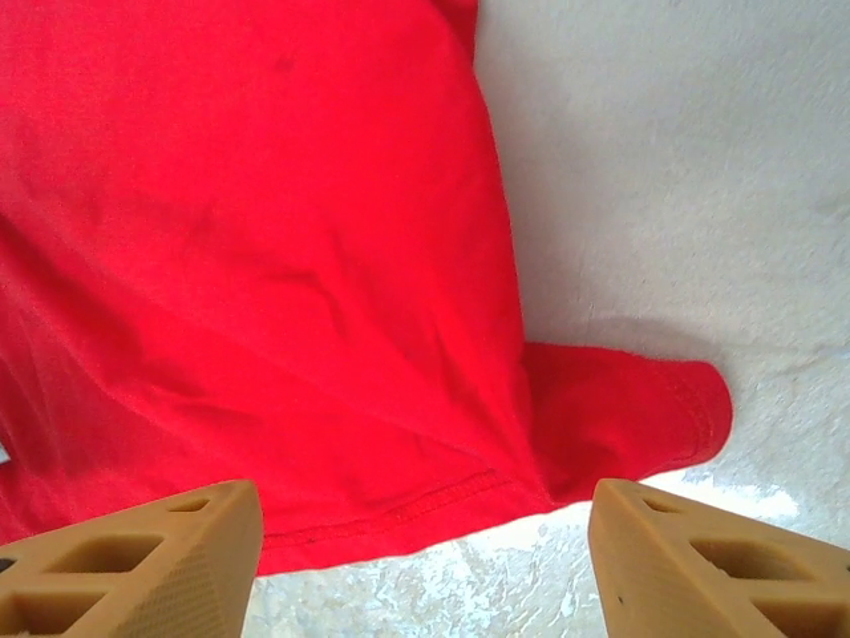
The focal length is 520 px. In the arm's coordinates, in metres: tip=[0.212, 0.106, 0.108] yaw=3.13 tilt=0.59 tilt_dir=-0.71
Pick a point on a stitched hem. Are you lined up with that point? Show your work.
Stitched hem: pixel (399, 512)
Where the gripper would land: (542, 400)
Gap right in the image ≈ -0.063 m
Gap up in the image ≈ -0.060 m
Image right, in the arm's axes = (cos(yaw), sin(yaw)) = (cos(3.13), sin(3.13)) = (-1.000, 0.012)
Image up, in the arm's axes = (-sin(yaw), cos(yaw)) = (-0.012, -1.000)
Move = gap right · image right + gap up · image up = -0.063 · (-1.000, 0.012) + (-0.060) · (-0.012, -1.000) = (0.064, 0.059) m
New position = tip + move = (0.212, 0.106) + (0.064, 0.059) = (0.276, 0.165) m
Distance to move = √(0.064² + 0.059²) = 0.087 m
Lined up (within 0.02 m)? 0.087 ≥ 0.02, so no
